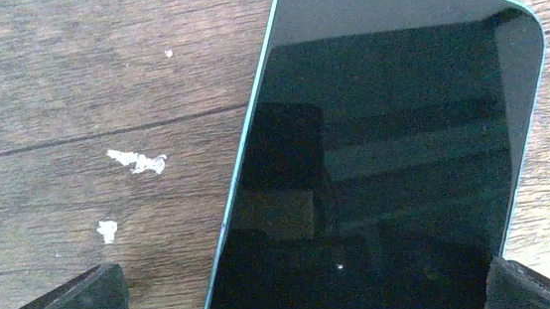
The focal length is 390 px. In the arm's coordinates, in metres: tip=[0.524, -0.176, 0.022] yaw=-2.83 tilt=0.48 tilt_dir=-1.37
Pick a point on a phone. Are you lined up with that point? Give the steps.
Phone: pixel (380, 160)
Spot straight below the gripper: (305, 283)
Offset right in the picture ≈ 0.019 m
Offset up in the picture ≈ 0.031 m
Picture right, in the arm's axes = (cos(yaw), sin(yaw)) = (cos(-2.83), sin(-2.83)) = (-0.952, -0.307)
Picture up, in the arm's axes = (-sin(yaw), cos(yaw)) = (0.307, -0.952)
Move = offset right * picture right + offset up * picture up = 0.019 * (-0.952, -0.307) + 0.031 * (0.307, -0.952) = (-0.009, -0.035) m
Target = tip + move = (0.524, -0.176) + (-0.009, -0.035) = (0.515, -0.211) m
Length of the move = sqrt((-0.009)^2 + (-0.035)^2) = 0.036 m
Lined up (within 0.02 m)? 0.036 >= 0.02, so no
